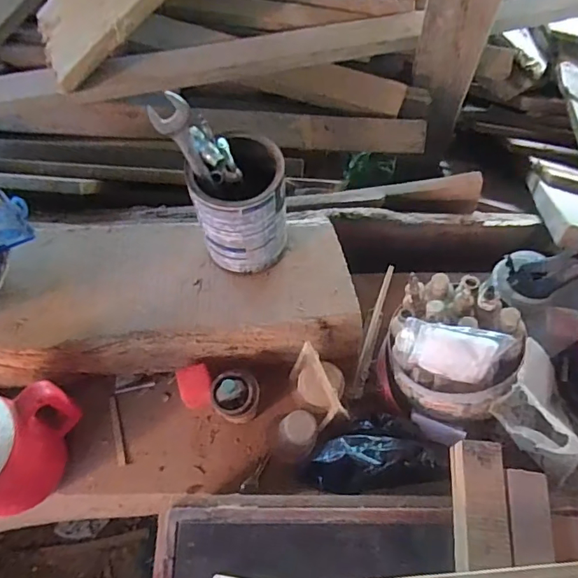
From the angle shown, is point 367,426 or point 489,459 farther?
point 367,426

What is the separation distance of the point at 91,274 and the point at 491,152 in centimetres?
134.0

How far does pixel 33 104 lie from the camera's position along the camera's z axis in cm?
108.0

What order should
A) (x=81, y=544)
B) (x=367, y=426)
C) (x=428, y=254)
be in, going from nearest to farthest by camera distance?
(x=367, y=426) → (x=428, y=254) → (x=81, y=544)

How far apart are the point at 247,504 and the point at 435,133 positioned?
120.5 cm

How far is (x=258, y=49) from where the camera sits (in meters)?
1.15

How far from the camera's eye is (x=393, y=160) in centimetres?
159.6

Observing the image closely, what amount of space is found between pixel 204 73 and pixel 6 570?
1270 millimetres

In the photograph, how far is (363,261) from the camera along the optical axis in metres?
0.90

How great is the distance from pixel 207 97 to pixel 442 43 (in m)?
0.61

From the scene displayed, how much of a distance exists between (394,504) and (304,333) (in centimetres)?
25.5

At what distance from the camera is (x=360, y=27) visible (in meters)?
1.19

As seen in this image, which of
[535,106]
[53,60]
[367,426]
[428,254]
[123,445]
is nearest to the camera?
[367,426]

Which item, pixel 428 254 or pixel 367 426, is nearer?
pixel 367 426

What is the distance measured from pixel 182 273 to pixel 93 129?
0.62 m

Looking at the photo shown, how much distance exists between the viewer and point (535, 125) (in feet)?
4.91

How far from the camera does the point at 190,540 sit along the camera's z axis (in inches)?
21.00

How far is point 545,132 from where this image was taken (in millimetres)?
1510

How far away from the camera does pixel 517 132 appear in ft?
5.00

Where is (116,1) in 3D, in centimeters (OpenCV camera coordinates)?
(-35.3, -58.7, 97.5)

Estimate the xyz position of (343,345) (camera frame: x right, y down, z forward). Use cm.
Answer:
(8.6, 8.9, 75.7)

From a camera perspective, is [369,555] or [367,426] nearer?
[369,555]

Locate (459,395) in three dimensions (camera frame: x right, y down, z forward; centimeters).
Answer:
(23.2, 14.5, 65.1)
